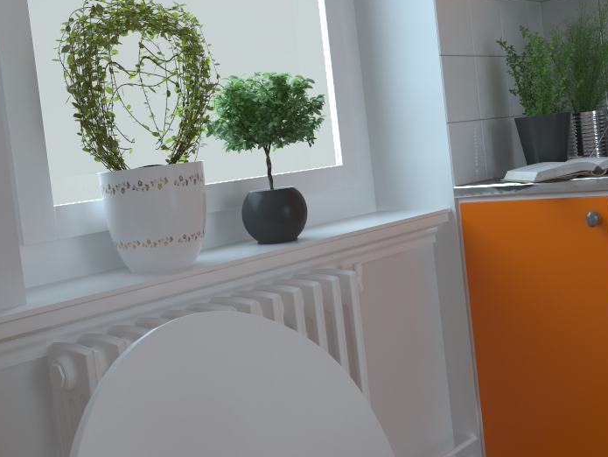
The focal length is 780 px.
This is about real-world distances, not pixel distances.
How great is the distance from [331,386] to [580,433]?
4.79 feet

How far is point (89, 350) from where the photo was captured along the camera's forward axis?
1249 mm

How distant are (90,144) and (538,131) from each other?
1310 mm

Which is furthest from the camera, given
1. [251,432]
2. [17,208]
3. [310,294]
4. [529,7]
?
[529,7]

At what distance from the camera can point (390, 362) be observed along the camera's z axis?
210 cm

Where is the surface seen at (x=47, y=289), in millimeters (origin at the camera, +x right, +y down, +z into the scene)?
(-488, 117, 1447)

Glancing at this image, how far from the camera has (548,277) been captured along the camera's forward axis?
206 centimetres

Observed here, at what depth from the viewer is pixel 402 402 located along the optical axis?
2.14 m

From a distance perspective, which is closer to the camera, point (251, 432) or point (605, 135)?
point (251, 432)

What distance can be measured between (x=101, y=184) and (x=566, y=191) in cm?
116

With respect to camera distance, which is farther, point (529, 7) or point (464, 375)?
point (529, 7)

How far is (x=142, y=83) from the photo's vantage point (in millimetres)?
1568

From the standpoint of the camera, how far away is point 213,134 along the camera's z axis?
1.83 metres

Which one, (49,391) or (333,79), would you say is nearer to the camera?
(49,391)

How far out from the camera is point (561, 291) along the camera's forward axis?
2.05 meters

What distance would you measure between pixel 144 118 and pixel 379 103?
2.78ft

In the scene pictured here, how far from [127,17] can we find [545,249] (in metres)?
1.20

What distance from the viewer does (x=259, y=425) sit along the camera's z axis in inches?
28.9

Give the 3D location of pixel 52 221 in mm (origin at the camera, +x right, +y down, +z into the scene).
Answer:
(-502, -14, 1517)

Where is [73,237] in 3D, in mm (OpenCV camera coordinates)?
(-479, 20, 1579)

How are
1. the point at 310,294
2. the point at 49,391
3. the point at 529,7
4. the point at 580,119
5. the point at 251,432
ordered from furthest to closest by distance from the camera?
the point at 529,7 → the point at 580,119 → the point at 310,294 → the point at 49,391 → the point at 251,432

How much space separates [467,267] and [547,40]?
0.79 metres

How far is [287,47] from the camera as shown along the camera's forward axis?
2070 millimetres
